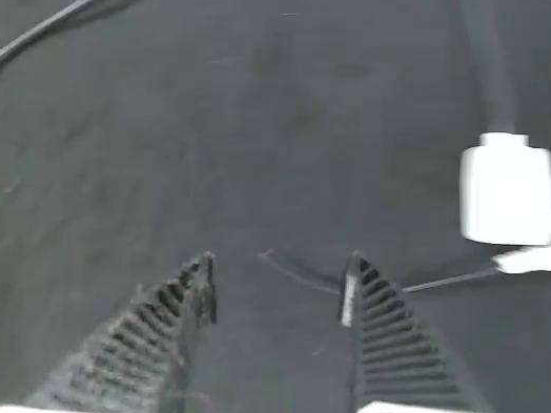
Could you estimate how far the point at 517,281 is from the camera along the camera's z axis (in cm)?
26.7

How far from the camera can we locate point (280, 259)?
26.2cm

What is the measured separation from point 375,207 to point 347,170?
2.5 cm

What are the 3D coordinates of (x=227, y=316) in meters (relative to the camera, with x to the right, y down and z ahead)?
(-0.027, 0.061, 0.263)

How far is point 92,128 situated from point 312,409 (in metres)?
0.197

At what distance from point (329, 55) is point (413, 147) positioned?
0.067 meters

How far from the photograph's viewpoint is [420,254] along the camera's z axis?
265mm

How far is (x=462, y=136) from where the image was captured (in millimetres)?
260

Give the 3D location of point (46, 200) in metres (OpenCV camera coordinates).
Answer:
(-0.124, -0.003, 0.256)

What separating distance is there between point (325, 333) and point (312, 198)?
0.248 ft

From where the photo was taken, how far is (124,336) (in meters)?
0.096

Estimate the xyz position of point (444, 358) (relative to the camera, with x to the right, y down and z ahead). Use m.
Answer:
(0.032, 0.029, 0.093)

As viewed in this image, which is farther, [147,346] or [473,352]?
[473,352]

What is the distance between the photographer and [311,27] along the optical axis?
254mm

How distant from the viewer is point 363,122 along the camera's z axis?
25.9 centimetres

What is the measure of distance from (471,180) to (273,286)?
0.118m

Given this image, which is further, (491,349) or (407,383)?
(491,349)

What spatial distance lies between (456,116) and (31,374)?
0.273 metres

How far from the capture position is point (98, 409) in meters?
0.081

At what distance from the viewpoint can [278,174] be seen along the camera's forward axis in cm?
25.9
